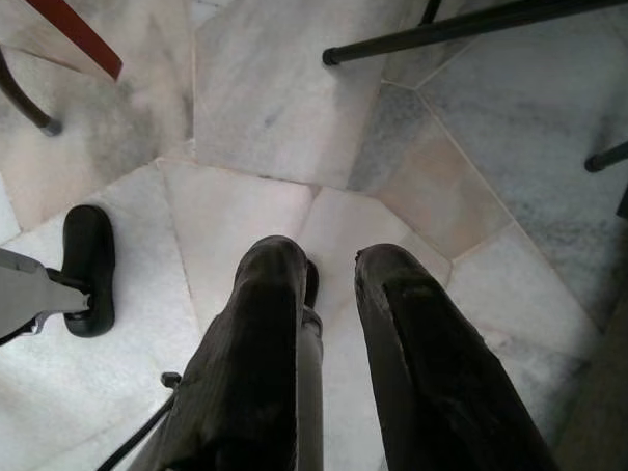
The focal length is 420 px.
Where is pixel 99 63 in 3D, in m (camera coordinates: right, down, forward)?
(-0.167, -0.134, 0.324)

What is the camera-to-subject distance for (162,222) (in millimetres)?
633

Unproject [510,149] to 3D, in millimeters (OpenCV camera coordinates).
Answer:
(297, -129, 630)

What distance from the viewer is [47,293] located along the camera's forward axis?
49.3cm

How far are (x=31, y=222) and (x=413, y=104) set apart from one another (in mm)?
604

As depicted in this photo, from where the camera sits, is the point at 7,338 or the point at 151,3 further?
the point at 151,3

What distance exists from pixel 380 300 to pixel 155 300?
62.4cm

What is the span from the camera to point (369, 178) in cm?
63.2

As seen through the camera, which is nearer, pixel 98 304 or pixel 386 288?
pixel 386 288

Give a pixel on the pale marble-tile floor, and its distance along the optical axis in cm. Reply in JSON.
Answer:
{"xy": [252, 101], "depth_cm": 62.6}

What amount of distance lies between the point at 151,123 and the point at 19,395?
465 mm

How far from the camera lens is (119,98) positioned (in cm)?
62.3

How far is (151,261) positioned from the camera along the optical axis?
63.6 centimetres

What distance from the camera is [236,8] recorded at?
61.6 cm

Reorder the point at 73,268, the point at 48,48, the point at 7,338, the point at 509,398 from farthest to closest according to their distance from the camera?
the point at 73,268 > the point at 7,338 > the point at 48,48 > the point at 509,398

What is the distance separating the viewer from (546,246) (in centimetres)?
64.0

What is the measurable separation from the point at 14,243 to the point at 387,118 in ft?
1.955

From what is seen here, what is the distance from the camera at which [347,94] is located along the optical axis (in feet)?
2.052
